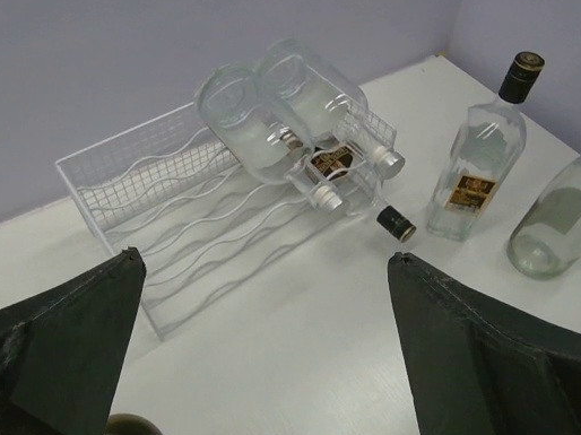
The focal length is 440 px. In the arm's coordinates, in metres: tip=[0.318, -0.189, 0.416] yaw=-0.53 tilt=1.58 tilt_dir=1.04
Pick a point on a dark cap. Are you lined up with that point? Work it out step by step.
Dark cap: at (527, 66)
Going straight down, the gripper lands: below the picture
Error right in the picture ≈ 0.253 m
Error up in the picture ≈ 0.308 m
Picture right, in the arm's axes = (cos(yaw), sin(yaw)) = (cos(-0.53), sin(-0.53)) = (0.863, -0.506)
Picture up, in the arm's axes = (-sin(yaw), cos(yaw)) = (0.506, 0.863)
Move = error right × picture right + error up × picture up = 0.253 × (0.863, -0.506) + 0.308 × (0.506, 0.863) = (0.374, 0.138) m
Target = tip + move = (0.318, -0.189) + (0.374, 0.138) = (0.692, -0.051) m
Distance to move = √(0.374² + 0.138²) = 0.399 m
Lined up (within 0.02 m)? 0.399 ≥ 0.02, so no
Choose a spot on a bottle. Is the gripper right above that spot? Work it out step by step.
Bottle: at (490, 142)
Going straight down, the gripper lands: below the picture
Error right in the picture ≈ 0.245 m
Error up in the picture ≈ 0.296 m
Picture right, in the arm's axes = (cos(yaw), sin(yaw)) = (cos(-0.53), sin(-0.53)) = (0.863, -0.506)
Picture up, in the arm's axes = (-sin(yaw), cos(yaw)) = (0.506, 0.863)
Move = error right × picture right + error up × picture up = 0.245 × (0.863, -0.506) + 0.296 × (0.506, 0.863) = (0.361, 0.131) m
Target = tip + move = (0.318, -0.189) + (0.361, 0.131) = (0.679, -0.058) m
Distance to move = √(0.361² + 0.131²) = 0.384 m
Lined up (within 0.02 m)? 0.384 ≥ 0.02, so no
